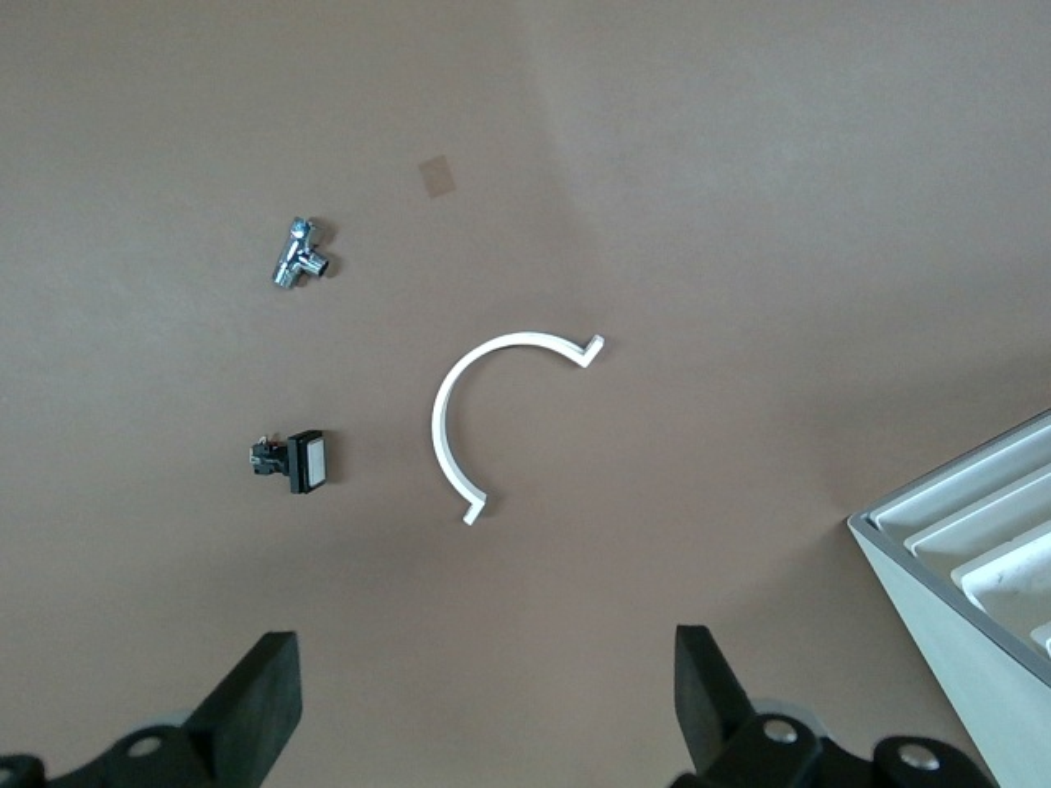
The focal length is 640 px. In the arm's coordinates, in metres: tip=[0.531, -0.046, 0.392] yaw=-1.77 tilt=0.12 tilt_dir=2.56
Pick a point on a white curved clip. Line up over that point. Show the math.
White curved clip: pixel (582, 357)
Going straight down, the gripper lands at: (538, 382)
Offset right in the picture ~ 0.037 m
Offset up in the picture ~ 0.024 m
Picture right, in the arm's axes = (cos(yaw), sin(yaw)) = (cos(-1.77), sin(-1.77)) = (-0.198, -0.980)
Picture up, in the arm's axes = (-sin(yaw), cos(yaw)) = (0.980, -0.198)
Move = offset right * picture right + offset up * picture up = 0.037 * (-0.198, -0.980) + 0.024 * (0.980, -0.198) = (0.016, -0.041) m
Goal = tip + move = (0.531, -0.046) + (0.016, -0.041) = (0.547, -0.087) m
Length of the move = sqrt(0.016**2 + (-0.041)**2) = 0.044 m
Lined up already (within 0.02 m)? 0.044 >= 0.02, so no
